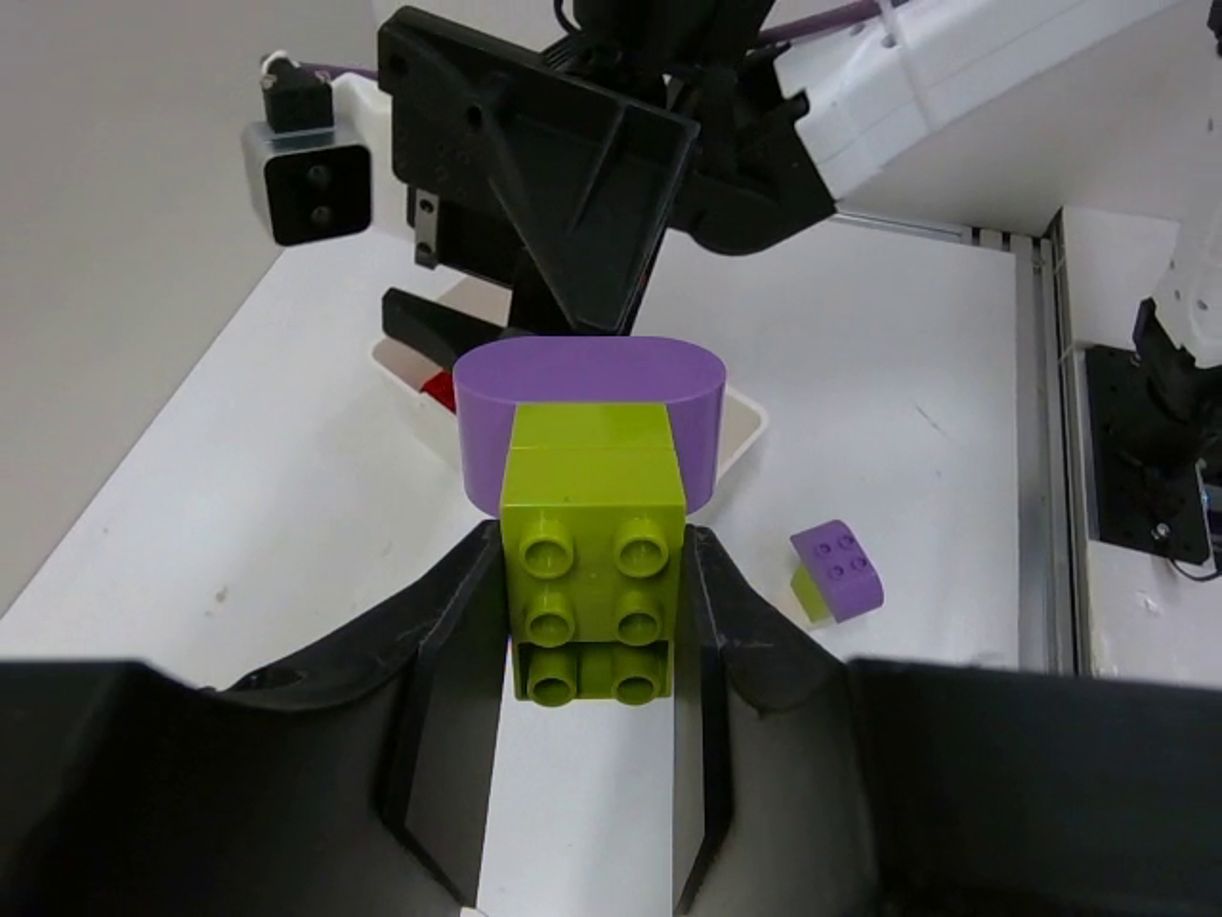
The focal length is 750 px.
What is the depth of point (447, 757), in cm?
9.5
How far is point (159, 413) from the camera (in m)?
0.634
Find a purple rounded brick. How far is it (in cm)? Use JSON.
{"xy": [506, 373], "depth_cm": 17.2}
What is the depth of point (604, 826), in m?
0.451
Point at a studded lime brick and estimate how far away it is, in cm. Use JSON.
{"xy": [592, 497], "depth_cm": 13.0}
